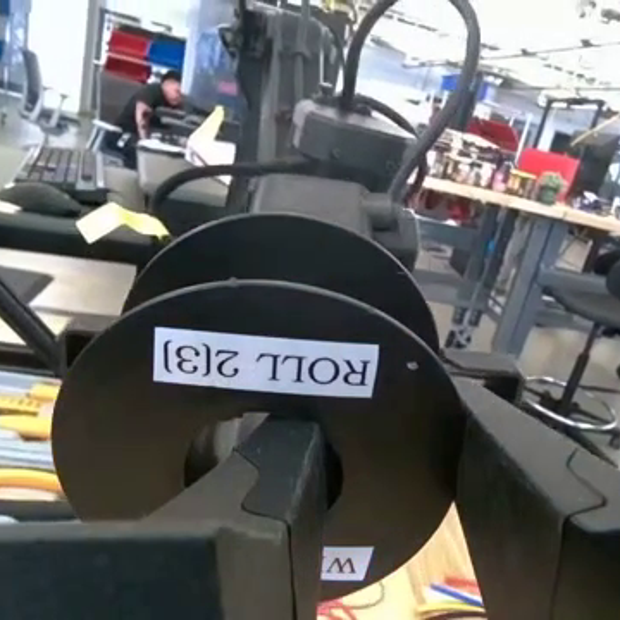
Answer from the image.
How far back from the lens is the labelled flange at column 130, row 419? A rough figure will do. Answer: 0.09 metres
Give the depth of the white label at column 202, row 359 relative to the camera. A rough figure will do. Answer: 0.09 metres
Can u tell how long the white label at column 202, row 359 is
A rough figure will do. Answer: 0.03 metres
